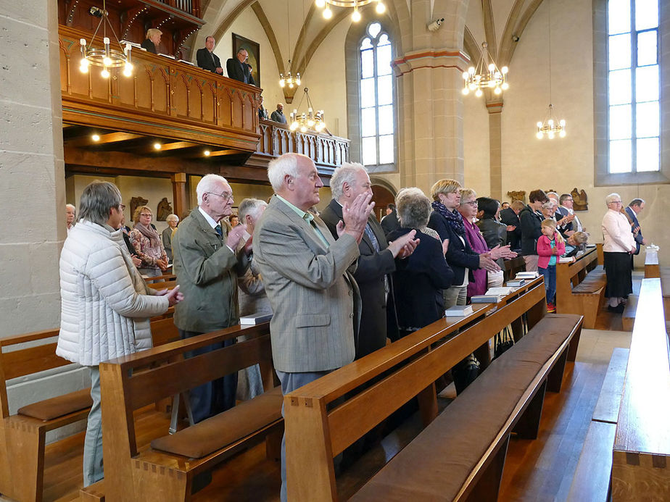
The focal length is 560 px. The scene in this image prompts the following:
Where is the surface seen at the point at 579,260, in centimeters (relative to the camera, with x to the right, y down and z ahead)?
(347, 13, 789)

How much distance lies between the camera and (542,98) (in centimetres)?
1545

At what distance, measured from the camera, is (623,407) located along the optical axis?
1780 millimetres

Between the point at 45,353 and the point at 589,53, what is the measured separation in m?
15.6

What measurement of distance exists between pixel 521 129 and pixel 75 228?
15200 millimetres

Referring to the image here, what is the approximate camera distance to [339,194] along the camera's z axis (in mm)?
2916

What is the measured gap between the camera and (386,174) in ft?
55.6

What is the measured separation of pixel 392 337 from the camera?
366 centimetres

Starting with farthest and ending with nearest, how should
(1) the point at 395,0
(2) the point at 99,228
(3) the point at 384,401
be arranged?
1. (1) the point at 395,0
2. (2) the point at 99,228
3. (3) the point at 384,401

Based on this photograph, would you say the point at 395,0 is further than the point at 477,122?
No

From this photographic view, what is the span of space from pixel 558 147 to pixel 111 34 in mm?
11497

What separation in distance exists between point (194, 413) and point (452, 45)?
28.1ft

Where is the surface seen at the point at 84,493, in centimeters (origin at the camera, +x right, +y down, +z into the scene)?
(-103, 100, 230)

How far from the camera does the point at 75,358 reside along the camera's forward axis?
259cm

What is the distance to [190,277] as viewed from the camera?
122 inches

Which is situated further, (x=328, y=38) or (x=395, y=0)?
(x=328, y=38)

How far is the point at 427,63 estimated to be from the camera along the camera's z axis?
9859mm

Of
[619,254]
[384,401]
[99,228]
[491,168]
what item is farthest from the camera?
[491,168]

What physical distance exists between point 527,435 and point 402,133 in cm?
822

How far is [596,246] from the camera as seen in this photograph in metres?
11.0

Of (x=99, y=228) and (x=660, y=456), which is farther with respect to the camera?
(x=99, y=228)

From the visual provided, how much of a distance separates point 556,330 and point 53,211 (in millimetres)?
3520

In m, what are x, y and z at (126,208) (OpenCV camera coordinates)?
(-4.43, -0.89, 11.85)
